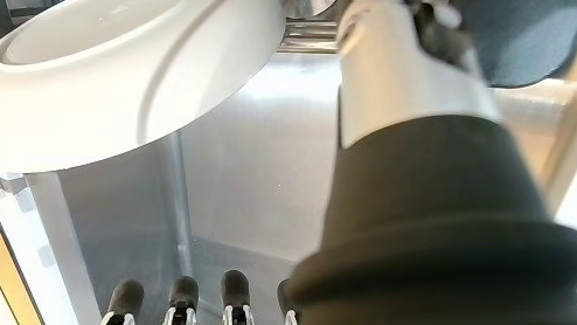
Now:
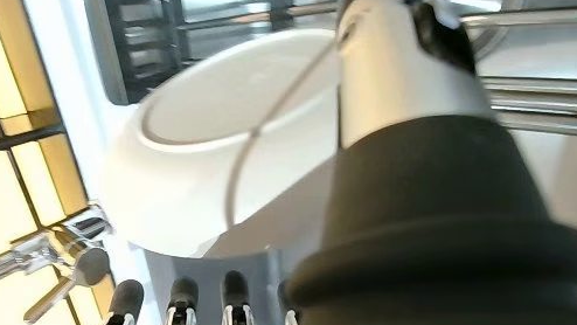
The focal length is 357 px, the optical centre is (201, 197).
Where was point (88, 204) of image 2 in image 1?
out of view
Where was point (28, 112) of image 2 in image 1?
out of view
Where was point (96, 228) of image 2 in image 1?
out of view
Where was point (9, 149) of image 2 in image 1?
out of view
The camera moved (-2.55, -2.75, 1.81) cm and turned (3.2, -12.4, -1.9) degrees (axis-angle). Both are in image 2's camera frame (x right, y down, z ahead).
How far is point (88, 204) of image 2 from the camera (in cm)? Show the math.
In image 1: out of view, so can't triangulate
Estimated depth ≈ 42.5 cm
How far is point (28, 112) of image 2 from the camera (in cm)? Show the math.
In image 1: out of view, so can't triangulate
Estimated depth ≈ 39.6 cm
